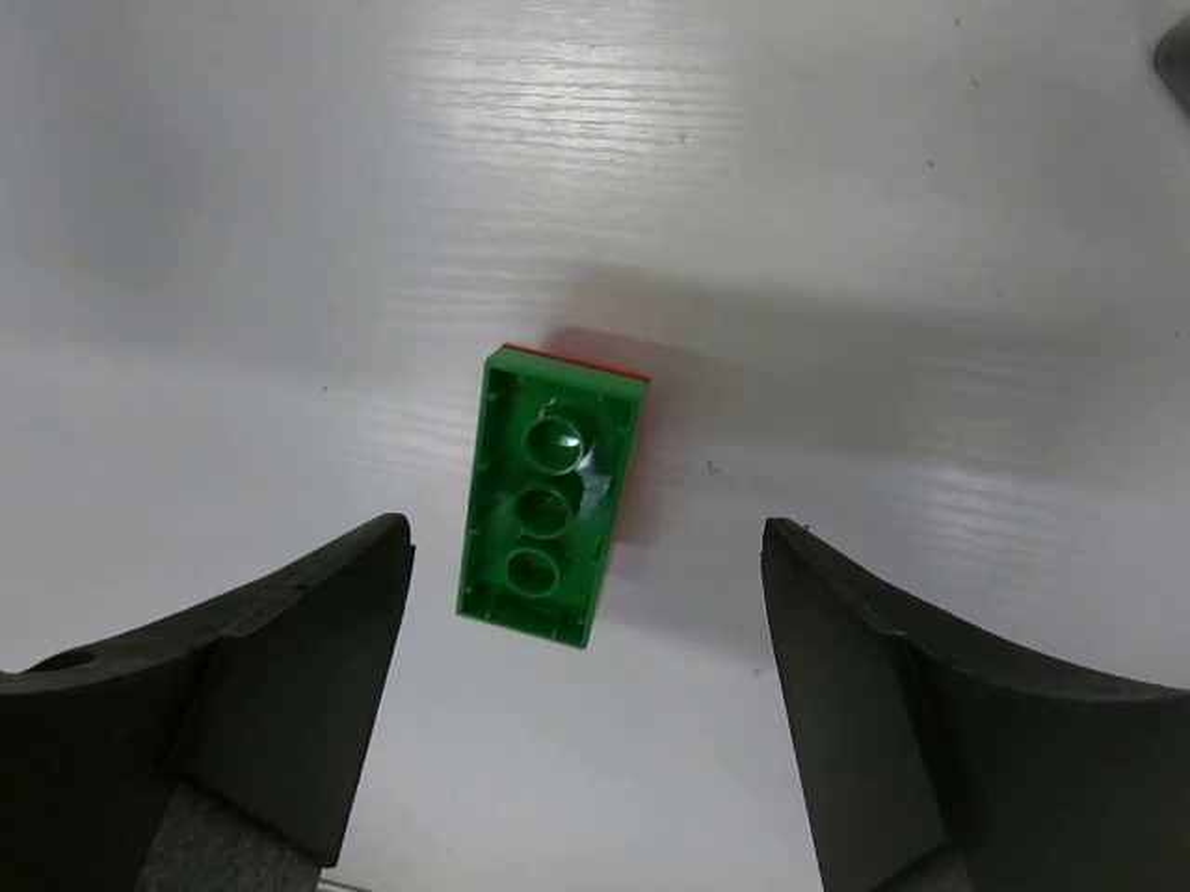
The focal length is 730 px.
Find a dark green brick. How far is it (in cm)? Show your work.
Pixel: (560, 419)
Edge pixels: (473, 481), (616, 513)
Size in the image = sqrt((616 - 473)**2 + (513 - 481)**2) = 147 px
True size ~ 3.1 cm
Distance = focal length * true size / size in the image = 730 * 3.1 / 147 = 15.4 cm
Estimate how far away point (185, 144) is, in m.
0.171
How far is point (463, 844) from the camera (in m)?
0.251
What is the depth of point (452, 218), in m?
0.166
